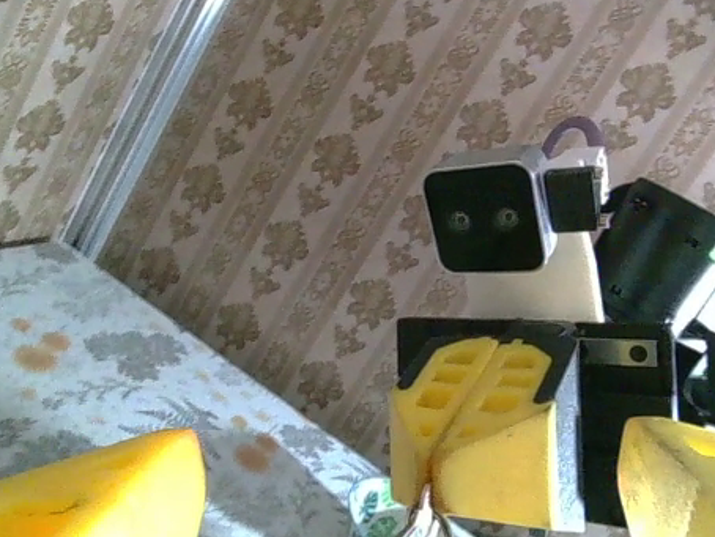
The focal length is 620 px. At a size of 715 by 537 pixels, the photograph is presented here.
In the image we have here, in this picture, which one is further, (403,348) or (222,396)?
(222,396)

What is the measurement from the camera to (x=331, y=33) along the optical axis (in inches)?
30.66

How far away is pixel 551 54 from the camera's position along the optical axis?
0.710 metres

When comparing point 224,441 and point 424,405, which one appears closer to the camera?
point 424,405

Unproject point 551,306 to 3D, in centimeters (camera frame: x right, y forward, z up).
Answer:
(7.4, 23.1, -1.4)

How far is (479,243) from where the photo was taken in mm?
224

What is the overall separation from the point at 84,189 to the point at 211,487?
0.476 meters

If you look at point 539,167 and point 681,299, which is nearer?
point 539,167

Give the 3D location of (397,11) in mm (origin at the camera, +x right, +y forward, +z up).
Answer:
(50, 752, 324)

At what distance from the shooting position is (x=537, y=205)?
0.209 m

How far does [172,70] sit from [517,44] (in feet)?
1.478

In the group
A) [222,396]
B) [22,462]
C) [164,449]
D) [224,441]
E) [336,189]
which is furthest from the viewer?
[336,189]

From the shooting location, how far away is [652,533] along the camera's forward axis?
8.3 cm

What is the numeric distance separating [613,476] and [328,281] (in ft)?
2.088

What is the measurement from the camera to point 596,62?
0.698 metres

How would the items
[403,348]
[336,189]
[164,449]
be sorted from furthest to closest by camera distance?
[336,189], [403,348], [164,449]

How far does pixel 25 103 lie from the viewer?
683 mm

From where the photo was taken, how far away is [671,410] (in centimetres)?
20.2

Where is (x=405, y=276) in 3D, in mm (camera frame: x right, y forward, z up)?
(63, 798, -9)

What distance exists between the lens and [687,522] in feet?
0.238

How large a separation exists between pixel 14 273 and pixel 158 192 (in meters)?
0.216

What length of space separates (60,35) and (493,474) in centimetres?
69.1

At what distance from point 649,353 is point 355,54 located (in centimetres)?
65.0
